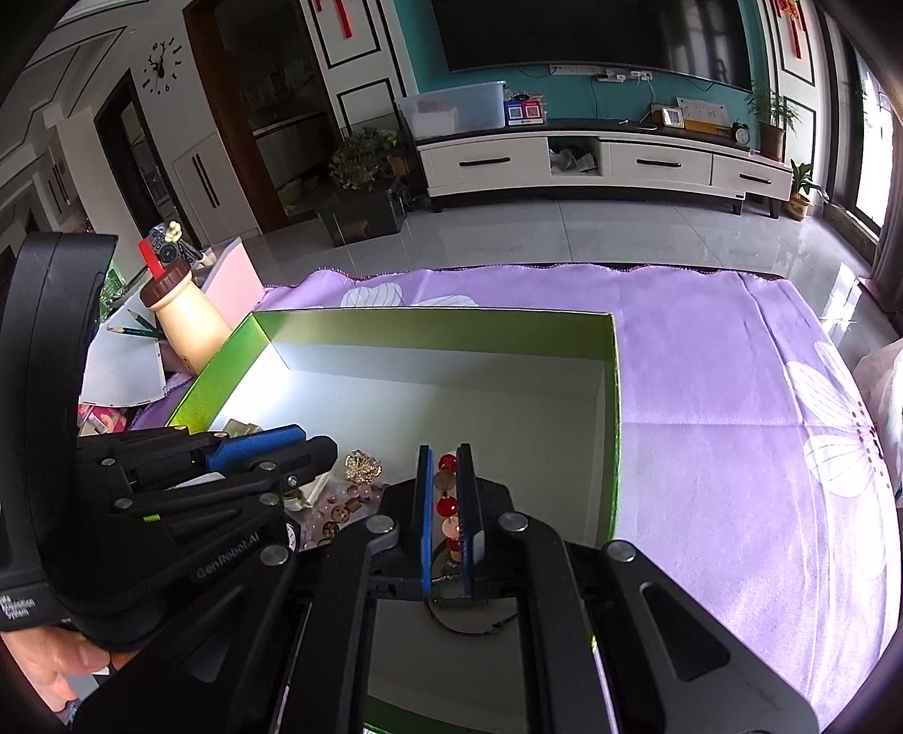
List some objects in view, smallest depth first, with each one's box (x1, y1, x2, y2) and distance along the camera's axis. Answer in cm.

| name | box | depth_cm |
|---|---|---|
| gold brooch | [345, 450, 382, 484] | 20.8 |
| green box | [170, 307, 620, 734] | 23.3 |
| beige bottle | [140, 259, 231, 374] | 28.0 |
| white tv cabinet | [417, 121, 792, 218] | 121.7 |
| clear plastic bin | [399, 81, 505, 139] | 127.5 |
| potted plant | [318, 126, 406, 247] | 149.1 |

